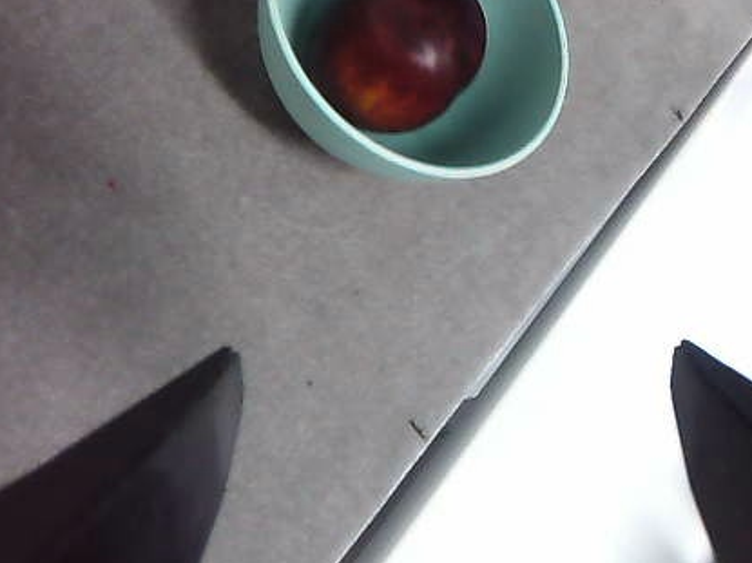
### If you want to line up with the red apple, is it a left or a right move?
Left.

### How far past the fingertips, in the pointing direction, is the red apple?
18.2 cm.

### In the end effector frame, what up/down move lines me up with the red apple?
Up: 1.0 cm.

